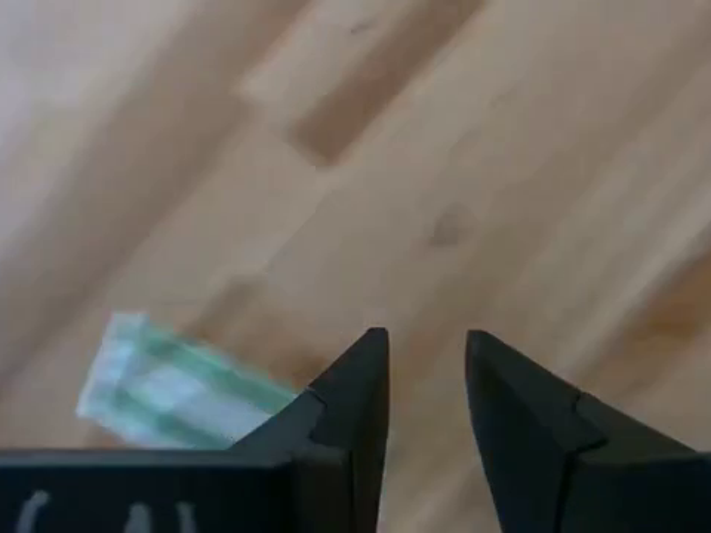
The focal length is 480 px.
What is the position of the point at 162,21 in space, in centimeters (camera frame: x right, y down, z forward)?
(-6.4, -8.2, 16.4)

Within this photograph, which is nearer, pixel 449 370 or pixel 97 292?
pixel 449 370

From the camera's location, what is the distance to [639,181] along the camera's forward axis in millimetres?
125

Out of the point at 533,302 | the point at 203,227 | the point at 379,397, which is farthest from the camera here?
the point at 203,227

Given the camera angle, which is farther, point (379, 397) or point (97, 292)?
point (97, 292)

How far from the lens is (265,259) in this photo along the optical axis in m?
0.146

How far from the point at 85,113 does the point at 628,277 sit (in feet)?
0.583

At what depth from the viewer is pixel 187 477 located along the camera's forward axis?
35mm

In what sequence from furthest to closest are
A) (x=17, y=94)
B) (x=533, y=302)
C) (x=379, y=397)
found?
(x=17, y=94) → (x=533, y=302) → (x=379, y=397)

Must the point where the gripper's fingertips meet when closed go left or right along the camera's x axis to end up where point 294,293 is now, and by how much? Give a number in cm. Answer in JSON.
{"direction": "left", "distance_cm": 3.6}

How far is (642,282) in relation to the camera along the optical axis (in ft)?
0.400

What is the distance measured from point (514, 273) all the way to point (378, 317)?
0.131 feet

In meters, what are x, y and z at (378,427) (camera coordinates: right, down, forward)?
(0.004, 0.027, 0.082)

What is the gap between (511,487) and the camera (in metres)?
0.075

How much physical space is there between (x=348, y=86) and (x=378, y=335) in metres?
0.084

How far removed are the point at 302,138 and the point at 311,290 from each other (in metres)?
0.047

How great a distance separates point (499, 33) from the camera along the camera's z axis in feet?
0.454

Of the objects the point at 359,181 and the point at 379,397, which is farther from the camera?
the point at 359,181

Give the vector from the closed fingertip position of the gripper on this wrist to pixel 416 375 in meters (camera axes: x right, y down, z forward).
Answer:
(-0.001, 0.010, 0.024)

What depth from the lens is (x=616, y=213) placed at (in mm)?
125

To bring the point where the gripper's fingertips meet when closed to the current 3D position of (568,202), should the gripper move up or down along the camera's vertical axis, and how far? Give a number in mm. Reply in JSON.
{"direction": "up", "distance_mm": 38}

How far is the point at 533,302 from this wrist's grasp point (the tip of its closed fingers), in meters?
0.038

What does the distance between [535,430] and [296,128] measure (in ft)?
0.375

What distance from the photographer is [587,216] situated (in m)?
0.127

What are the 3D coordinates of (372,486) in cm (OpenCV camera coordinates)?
(0.3, 3.6, 7.9)

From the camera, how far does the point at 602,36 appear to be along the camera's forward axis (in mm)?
131

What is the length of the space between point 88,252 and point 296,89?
0.085 meters
